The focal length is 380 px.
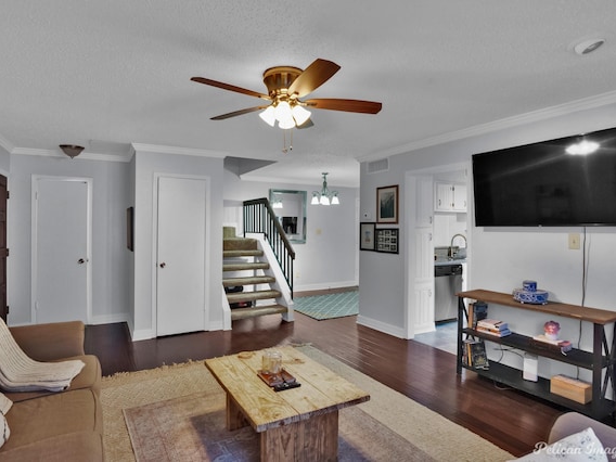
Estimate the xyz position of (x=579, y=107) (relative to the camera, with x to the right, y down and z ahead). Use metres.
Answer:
(2.12, -0.96, 3.09)

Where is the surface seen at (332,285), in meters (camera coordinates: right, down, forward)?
(0.53, 1.21, 8.51)

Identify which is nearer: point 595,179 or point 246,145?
point 595,179

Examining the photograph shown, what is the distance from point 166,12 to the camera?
1757 mm

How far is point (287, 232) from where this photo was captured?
7.94m

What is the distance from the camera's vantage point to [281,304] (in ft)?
18.5

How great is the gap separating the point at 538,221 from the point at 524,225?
0.37 ft

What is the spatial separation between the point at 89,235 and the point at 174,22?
164 inches

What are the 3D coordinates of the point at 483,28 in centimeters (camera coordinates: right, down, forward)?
(88, -102, 196)

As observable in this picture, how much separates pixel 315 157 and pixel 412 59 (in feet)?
10.5

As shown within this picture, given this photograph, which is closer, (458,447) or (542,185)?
(458,447)

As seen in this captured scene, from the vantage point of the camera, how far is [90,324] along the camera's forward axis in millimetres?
5095

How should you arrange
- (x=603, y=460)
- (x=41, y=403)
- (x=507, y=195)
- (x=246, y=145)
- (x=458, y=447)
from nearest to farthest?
(x=603, y=460) < (x=41, y=403) < (x=458, y=447) < (x=507, y=195) < (x=246, y=145)

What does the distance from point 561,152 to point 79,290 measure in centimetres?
566

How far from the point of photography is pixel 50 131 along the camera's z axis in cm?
388

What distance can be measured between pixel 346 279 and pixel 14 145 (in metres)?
6.47

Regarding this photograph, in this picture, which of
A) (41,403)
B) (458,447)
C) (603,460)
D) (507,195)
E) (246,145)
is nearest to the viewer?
(603,460)

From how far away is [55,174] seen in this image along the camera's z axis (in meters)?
4.95

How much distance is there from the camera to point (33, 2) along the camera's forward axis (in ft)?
5.45

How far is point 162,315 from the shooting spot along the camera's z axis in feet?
15.2

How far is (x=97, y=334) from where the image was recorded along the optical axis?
184 inches

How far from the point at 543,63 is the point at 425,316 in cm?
334

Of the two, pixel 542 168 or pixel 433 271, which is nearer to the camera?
pixel 542 168
